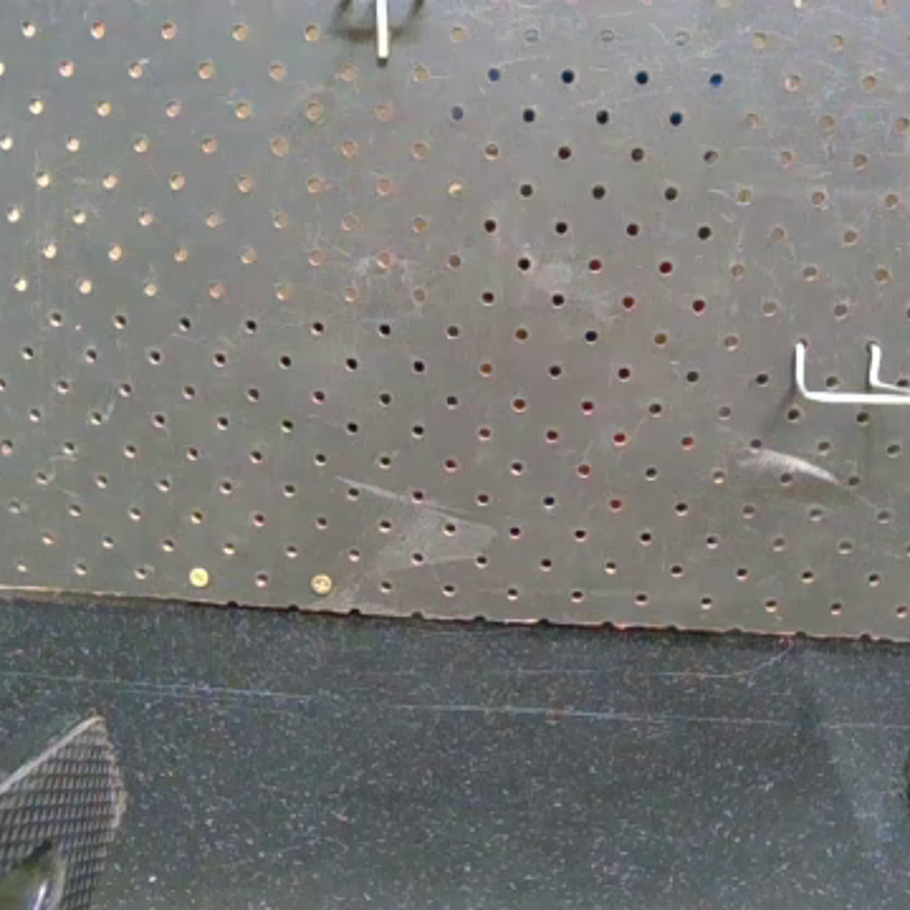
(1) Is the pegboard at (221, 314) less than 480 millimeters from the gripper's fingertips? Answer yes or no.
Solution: yes
